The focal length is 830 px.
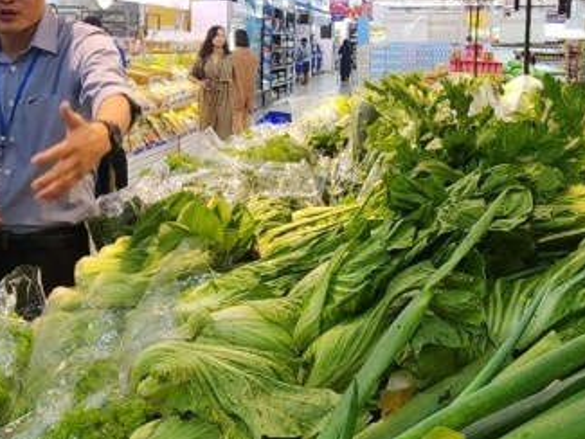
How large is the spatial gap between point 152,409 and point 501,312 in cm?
54

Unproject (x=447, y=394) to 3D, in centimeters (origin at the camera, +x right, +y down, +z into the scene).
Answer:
(19, 22, 113)

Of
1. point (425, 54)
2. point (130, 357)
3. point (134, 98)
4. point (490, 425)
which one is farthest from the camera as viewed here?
point (425, 54)

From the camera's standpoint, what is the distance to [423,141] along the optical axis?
6.75ft

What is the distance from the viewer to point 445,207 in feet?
4.66

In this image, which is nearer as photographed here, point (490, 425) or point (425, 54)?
point (490, 425)

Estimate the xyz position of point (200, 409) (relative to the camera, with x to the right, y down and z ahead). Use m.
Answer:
(-0.13, 0.26, 1.18)

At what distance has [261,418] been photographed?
112 centimetres

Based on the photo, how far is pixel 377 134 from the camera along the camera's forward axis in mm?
2603

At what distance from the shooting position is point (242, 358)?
1290mm

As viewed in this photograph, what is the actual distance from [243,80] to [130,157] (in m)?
5.07

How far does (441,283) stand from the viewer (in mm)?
1257

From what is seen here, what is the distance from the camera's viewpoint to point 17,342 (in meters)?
1.64

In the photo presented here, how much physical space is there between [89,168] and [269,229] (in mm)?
515

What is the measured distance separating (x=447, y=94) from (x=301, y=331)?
107 cm

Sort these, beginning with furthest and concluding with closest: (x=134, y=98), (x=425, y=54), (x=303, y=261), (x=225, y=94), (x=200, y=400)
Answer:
1. (x=425, y=54)
2. (x=225, y=94)
3. (x=134, y=98)
4. (x=303, y=261)
5. (x=200, y=400)

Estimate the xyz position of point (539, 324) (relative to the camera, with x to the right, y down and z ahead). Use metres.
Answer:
(0.31, 0.13, 1.13)

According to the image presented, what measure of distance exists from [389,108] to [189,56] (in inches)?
347

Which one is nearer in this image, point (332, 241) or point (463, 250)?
point (463, 250)

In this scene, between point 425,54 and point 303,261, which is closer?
point 303,261

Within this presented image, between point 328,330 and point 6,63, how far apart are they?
5.44ft

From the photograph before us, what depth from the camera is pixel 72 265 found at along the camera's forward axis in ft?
8.54

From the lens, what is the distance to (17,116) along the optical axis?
249 cm
